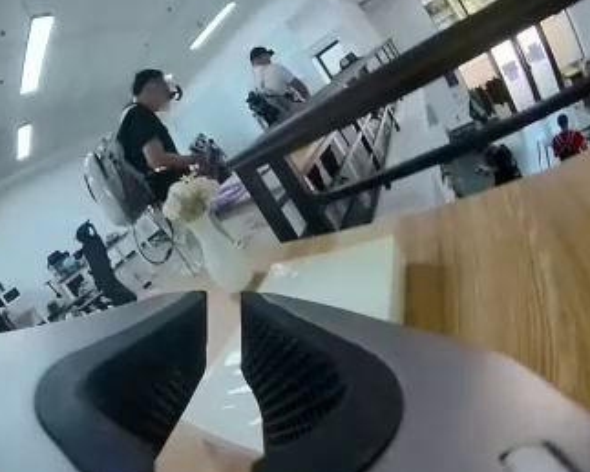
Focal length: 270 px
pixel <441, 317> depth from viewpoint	0.36 m
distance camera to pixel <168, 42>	4.37 m
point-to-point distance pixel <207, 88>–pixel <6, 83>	3.98 m
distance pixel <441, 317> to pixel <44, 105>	5.85 m
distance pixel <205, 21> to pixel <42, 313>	6.59 m
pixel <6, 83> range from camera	2.06 m
